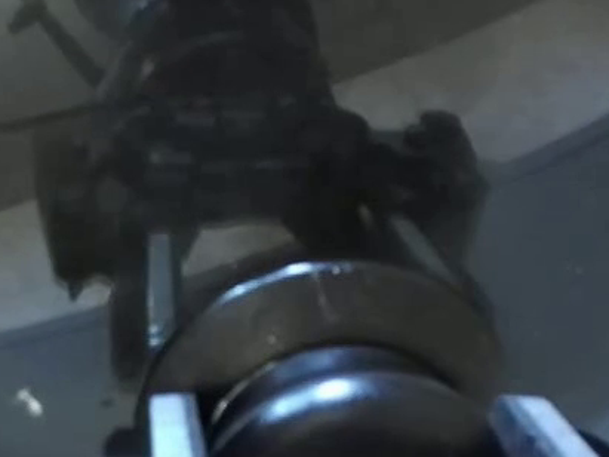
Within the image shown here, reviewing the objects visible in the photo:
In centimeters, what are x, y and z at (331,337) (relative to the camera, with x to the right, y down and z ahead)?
(0.4, 1.6, 16.4)

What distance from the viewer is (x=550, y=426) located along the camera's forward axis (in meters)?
0.159

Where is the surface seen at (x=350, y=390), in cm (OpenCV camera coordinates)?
(0.6, 2.3, 15.3)

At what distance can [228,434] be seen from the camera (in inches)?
6.13

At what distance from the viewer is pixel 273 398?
0.154 meters

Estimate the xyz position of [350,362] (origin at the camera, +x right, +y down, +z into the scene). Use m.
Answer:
(0.006, 0.019, 0.158)

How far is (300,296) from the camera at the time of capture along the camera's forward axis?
16.4 centimetres

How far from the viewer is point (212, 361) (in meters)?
0.164

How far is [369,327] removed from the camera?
0.543 ft

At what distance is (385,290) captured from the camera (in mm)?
166

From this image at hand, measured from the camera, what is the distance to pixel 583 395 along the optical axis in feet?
0.705

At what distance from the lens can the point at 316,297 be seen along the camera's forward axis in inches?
6.45
